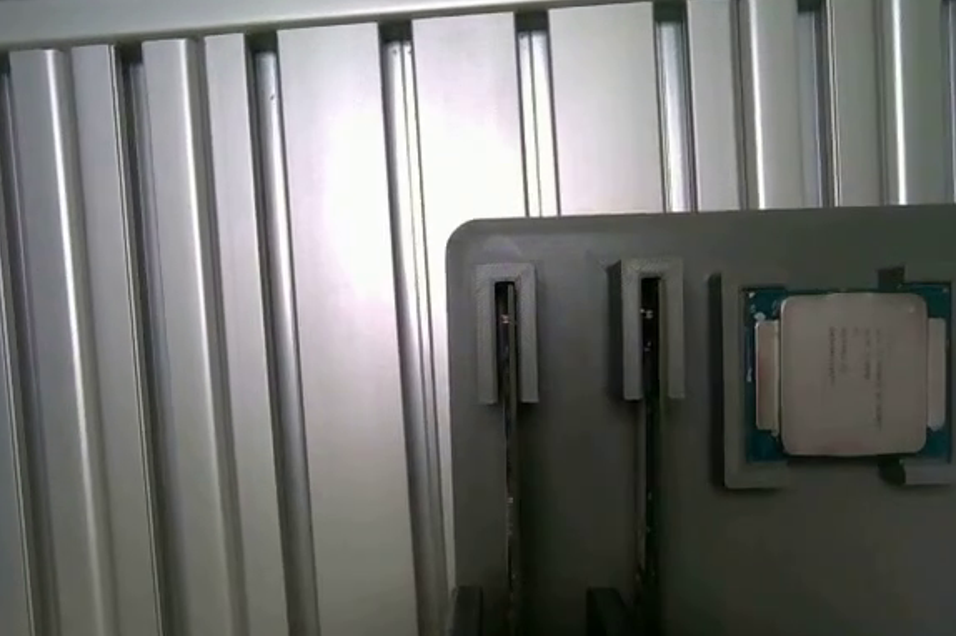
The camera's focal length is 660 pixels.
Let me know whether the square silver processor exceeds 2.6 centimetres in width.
yes
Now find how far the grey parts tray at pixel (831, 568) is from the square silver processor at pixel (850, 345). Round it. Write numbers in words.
six centimetres
